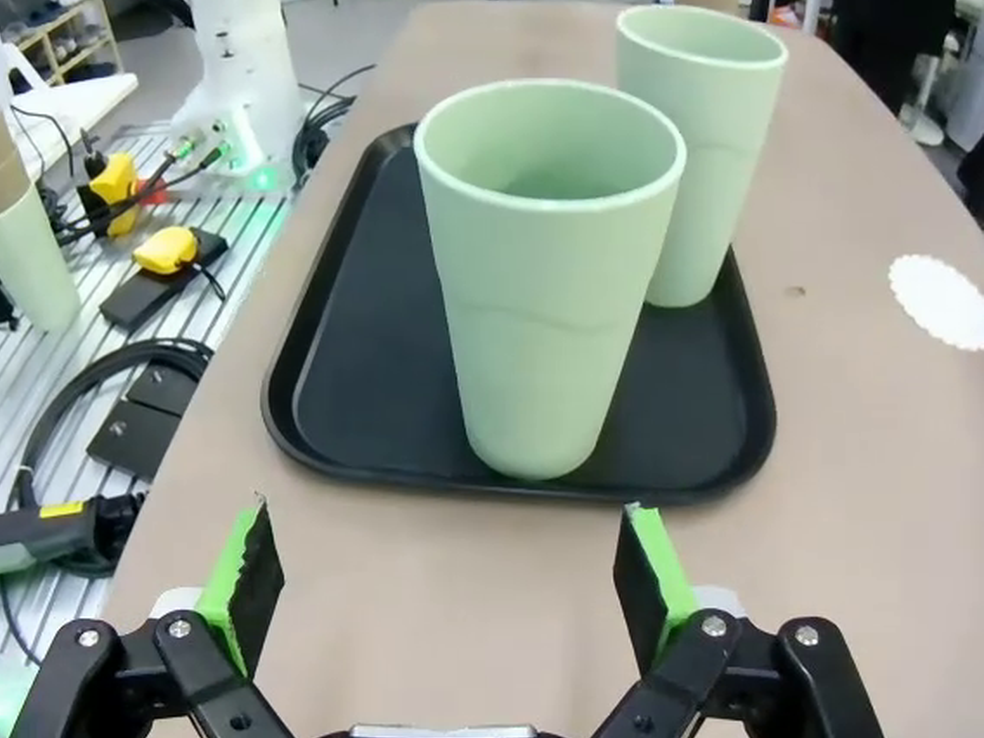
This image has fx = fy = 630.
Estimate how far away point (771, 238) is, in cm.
39.6
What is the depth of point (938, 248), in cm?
37.9
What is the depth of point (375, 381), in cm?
33.1
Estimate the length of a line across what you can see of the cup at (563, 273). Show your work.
True size ≈ 7.3 cm
Opposite edges: (444, 295), (657, 256)
Size in the image = √((657 − 444)² + (295 − 256)²) = 217 px
